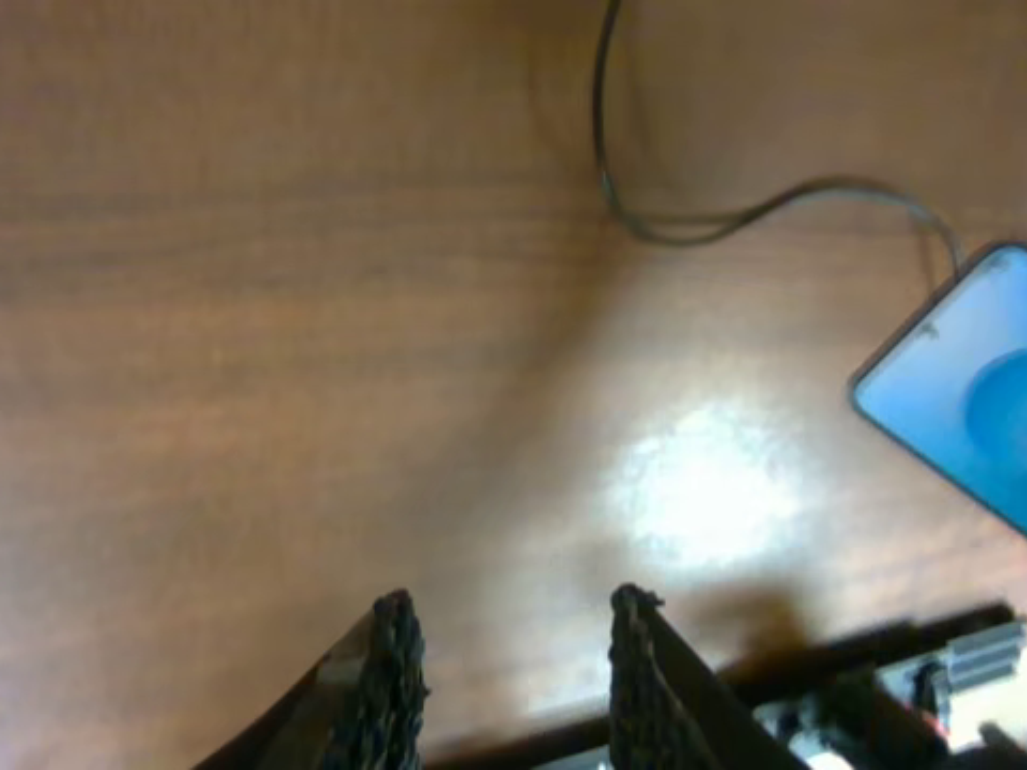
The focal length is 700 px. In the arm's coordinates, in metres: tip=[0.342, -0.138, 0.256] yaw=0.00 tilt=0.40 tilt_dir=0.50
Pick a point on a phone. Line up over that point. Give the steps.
Phone: pixel (1025, 386)
Going straight down, the gripper lands at: (335, 317)
Offset right in the image ~ 0.204 m
Offset up in the image ~ -0.002 m
Image right, in the arm's axes = (cos(yaw), sin(yaw)) = (cos(0.00), sin(0.00)) = (1.000, 0.000)
Image up, in the arm's axes = (-sin(yaw), cos(yaw)) = (0.000, 1.000)
Move = offset right * image right + offset up * image up = 0.204 * (1.000, 0.000) + (-0.002) * (0.000, 1.000) = (0.204, -0.002) m
Goal = tip + move = (0.342, -0.138) + (0.204, -0.002) = (0.546, -0.140) m
Distance to move = sqrt(0.204**2 + (-0.002)**2) = 0.204 m
Lined up before the move (within 0.02 m)? 0.204 >= 0.02, so no
